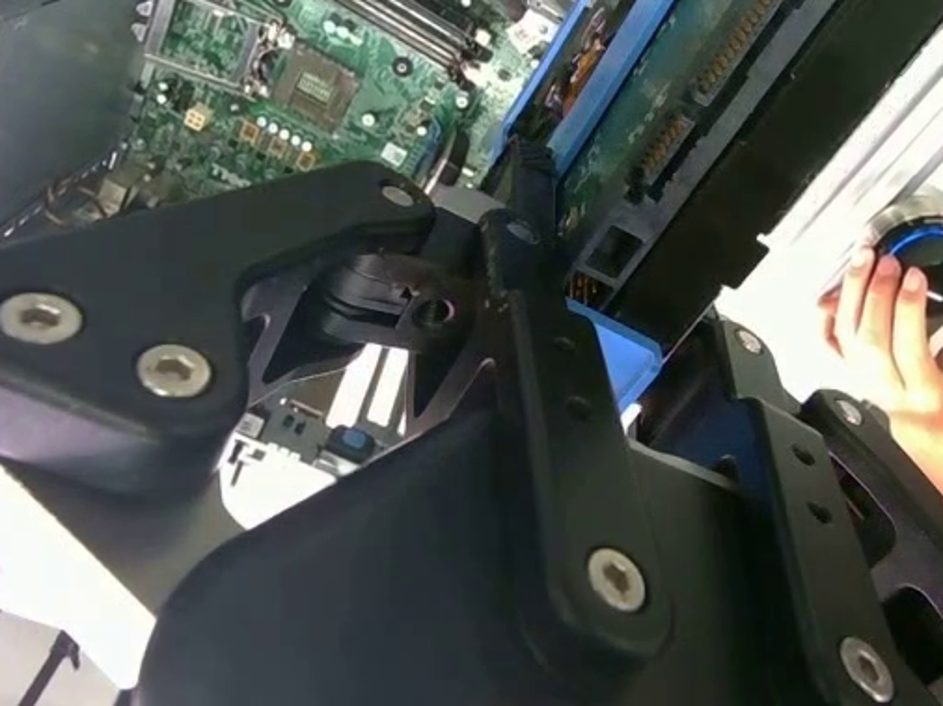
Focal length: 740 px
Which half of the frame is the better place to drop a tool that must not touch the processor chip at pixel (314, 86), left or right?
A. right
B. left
A
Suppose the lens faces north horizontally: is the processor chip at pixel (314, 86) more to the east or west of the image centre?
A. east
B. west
B
